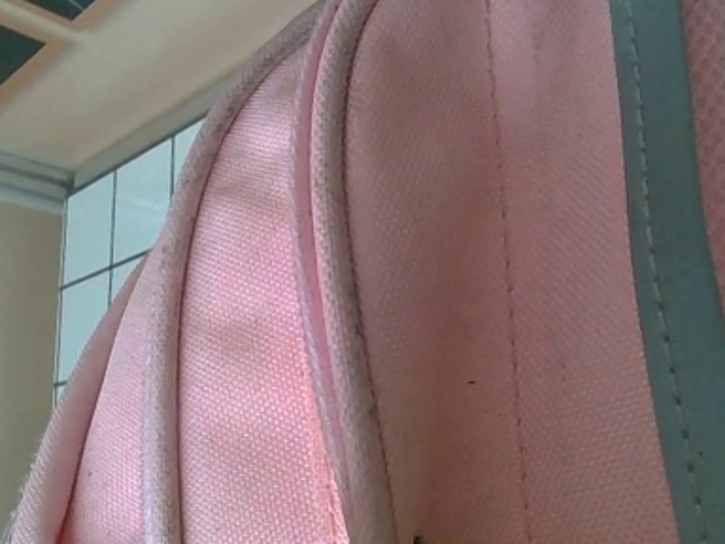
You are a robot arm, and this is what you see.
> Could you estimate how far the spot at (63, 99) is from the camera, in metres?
0.687
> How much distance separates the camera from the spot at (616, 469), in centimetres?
9.0
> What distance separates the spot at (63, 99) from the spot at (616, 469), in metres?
0.693
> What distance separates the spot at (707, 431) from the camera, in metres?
0.086
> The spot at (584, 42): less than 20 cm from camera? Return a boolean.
True
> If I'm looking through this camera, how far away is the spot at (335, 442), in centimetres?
8.6
